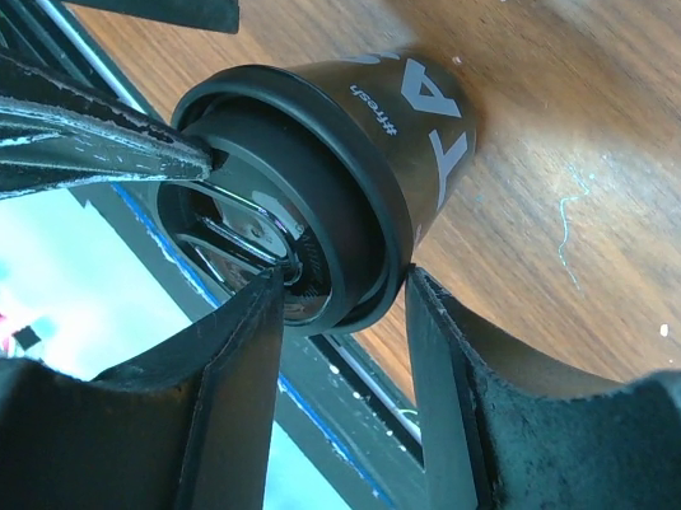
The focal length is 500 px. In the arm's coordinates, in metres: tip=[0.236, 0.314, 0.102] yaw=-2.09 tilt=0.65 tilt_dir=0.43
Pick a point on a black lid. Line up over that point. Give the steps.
Black lid: pixel (315, 218)
Spot straight below the gripper: (345, 272)
Offset right in the image ≈ 0.002 m
Offset up in the image ≈ 0.027 m
Image right, in the arm's axes = (cos(yaw), sin(yaw)) = (cos(-2.09), sin(-2.09)) = (-0.496, -0.868)
Image up, in the arm's axes = (-sin(yaw), cos(yaw)) = (0.868, -0.496)
Move = offset right × image right + offset up × image up = 0.002 × (-0.496, -0.868) + 0.027 × (0.868, -0.496) = (0.022, -0.015) m
Target = tip + move = (0.236, 0.314) + (0.022, -0.015) = (0.258, 0.299) m
Length of the move = √(0.022² + (-0.015)²) = 0.027 m
Lined up already (within 0.02 m)? 0.027 ≥ 0.02, so no
